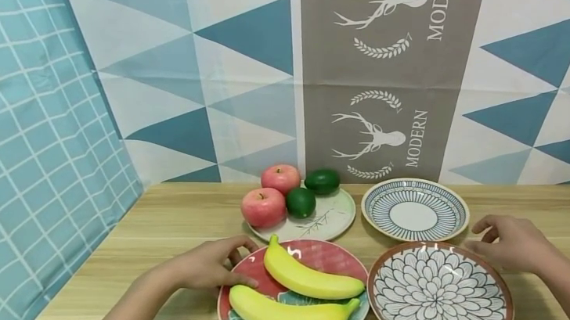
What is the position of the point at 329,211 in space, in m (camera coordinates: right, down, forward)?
(0.088, 0.113, 0.716)

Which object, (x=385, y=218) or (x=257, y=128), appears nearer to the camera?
(x=385, y=218)

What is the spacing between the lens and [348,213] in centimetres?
70.9

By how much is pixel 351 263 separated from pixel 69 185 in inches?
18.72

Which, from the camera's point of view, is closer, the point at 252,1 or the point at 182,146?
the point at 252,1

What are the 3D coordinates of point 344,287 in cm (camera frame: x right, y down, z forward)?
(8.5, 20.1, 51.8)

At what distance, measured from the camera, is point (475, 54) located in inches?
23.33

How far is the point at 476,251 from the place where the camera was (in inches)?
19.40

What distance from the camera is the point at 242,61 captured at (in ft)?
2.20

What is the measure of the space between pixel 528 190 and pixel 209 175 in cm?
70.5

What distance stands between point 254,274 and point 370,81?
418mm

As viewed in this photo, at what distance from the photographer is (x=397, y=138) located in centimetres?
72.9

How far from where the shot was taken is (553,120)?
0.64m

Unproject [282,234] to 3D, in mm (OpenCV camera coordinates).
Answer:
(-2, 151, 682)

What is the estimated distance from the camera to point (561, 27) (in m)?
0.53

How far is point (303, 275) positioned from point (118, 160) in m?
0.45

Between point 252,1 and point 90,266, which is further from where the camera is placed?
point 90,266

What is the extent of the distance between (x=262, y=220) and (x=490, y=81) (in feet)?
1.65

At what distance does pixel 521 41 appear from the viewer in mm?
560

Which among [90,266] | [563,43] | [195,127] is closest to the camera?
[563,43]

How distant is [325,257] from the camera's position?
0.59 metres

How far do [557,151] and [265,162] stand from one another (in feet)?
2.08

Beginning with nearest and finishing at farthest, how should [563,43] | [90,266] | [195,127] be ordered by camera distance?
[563,43] < [90,266] < [195,127]
